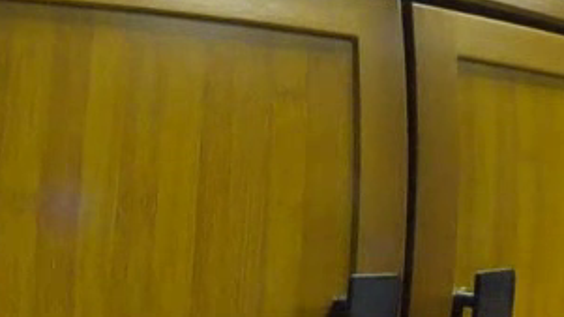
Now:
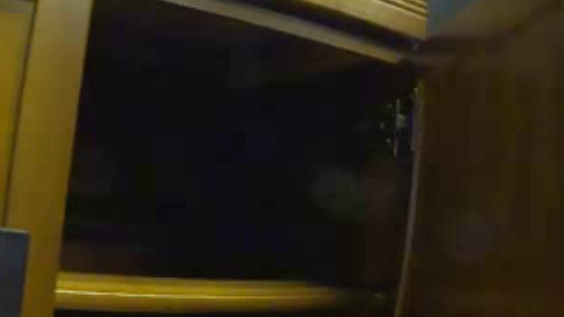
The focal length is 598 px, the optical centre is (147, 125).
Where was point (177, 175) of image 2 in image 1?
hidden
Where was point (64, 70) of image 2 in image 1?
[393, 108]
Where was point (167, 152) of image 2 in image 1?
hidden
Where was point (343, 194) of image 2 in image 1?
out of view
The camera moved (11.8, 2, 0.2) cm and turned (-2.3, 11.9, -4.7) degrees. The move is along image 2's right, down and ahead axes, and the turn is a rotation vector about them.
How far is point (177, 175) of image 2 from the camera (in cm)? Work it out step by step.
Same point in image 1: hidden, so can't triangulate
Depth: about 73.0 cm
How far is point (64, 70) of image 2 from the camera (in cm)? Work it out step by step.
Same point in image 1: (393, 108)
Lens distortion: too large to triangulate
Depth: about 33.7 cm
